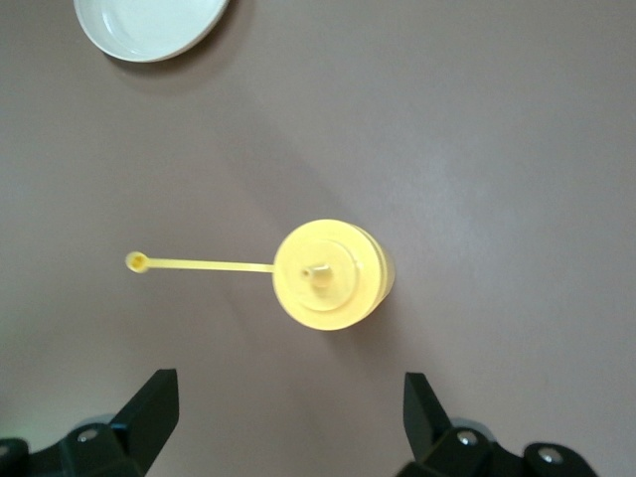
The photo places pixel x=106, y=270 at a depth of 0.434 m.
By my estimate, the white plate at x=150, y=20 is 0.432 m from the camera.
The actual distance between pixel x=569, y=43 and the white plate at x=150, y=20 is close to 0.432 m.
